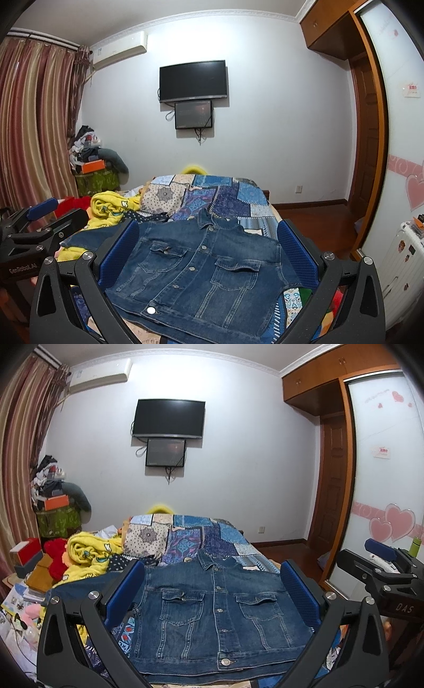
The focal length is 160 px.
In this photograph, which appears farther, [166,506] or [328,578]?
[166,506]

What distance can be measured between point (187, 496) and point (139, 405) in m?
1.114

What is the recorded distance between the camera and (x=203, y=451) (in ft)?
5.248

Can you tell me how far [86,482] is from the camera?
135.6 centimetres

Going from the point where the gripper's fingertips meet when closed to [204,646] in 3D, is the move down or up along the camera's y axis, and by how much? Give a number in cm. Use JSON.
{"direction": "down", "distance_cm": 23.0}

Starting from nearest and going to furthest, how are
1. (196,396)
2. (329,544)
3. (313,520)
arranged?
(196,396), (329,544), (313,520)

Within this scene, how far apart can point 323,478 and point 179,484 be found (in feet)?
6.272

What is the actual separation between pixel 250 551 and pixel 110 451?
5.266 feet

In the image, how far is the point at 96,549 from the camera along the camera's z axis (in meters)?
0.535

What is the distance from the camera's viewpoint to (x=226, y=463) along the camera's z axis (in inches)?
66.63

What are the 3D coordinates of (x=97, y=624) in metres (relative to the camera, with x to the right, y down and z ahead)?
(-0.050, 0.048, 0.045)

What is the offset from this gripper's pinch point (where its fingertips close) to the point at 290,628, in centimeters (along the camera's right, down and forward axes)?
(18.7, 23.5, 15.4)

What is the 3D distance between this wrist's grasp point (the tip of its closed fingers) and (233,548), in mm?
783

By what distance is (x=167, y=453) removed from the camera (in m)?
1.455

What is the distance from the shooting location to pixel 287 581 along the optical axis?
94 mm

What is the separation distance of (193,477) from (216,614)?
145.4cm

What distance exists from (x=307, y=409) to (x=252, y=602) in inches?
96.10

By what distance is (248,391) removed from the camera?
150.6 centimetres

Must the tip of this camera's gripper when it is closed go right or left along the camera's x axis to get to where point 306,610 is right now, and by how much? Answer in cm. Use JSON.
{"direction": "right", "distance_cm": 5.3}

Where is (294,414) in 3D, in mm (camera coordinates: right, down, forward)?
(1123, -1378, 1711)

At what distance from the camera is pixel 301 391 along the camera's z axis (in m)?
1.255

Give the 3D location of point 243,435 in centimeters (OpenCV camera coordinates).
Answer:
(36.0, -89.2, 164.7)

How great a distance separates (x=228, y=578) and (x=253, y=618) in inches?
8.12

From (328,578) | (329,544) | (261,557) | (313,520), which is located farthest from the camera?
(313,520)

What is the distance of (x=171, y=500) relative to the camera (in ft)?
5.461

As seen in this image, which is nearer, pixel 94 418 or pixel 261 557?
pixel 261 557
